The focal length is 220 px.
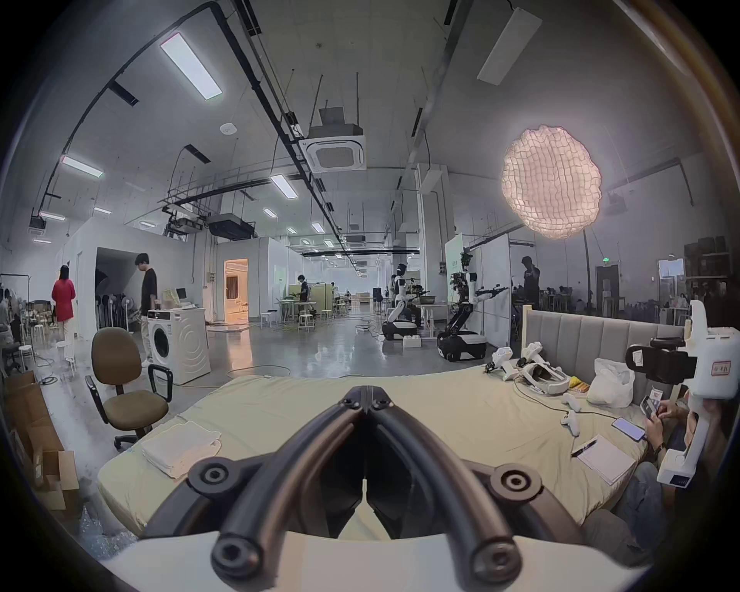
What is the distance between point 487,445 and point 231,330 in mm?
6427

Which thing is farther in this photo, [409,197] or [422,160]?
[409,197]

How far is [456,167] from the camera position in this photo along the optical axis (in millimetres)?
6136

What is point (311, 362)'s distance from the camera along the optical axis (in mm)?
3077

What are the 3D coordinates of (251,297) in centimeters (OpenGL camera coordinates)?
(-396.5, -1.7, -662.3)

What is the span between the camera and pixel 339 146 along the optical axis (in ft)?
9.35

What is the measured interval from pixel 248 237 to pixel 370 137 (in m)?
5.14

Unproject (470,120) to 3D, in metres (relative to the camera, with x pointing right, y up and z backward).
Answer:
(2.473, 4.349, -3.859)

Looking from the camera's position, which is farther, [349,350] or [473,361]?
[349,350]

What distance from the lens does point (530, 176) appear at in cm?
115.7

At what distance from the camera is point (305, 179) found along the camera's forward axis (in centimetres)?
440.0

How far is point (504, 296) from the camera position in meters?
2.86

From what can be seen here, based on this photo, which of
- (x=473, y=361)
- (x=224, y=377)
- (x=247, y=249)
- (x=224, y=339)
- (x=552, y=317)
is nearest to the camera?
(x=552, y=317)

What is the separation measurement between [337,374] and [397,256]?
5.98 m

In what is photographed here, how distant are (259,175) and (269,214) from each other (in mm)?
1829

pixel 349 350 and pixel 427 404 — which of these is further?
pixel 349 350

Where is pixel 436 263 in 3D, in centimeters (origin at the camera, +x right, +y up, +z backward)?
(195.4, 100.9, -628.2)

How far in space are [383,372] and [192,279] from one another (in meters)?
7.15

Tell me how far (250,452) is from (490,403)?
38.39 inches

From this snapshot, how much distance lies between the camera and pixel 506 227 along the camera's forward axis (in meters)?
7.75

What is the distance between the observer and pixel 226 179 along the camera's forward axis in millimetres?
5505

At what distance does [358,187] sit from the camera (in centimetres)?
743.0

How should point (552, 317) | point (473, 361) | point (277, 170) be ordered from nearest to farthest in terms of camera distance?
point (552, 317) → point (473, 361) → point (277, 170)
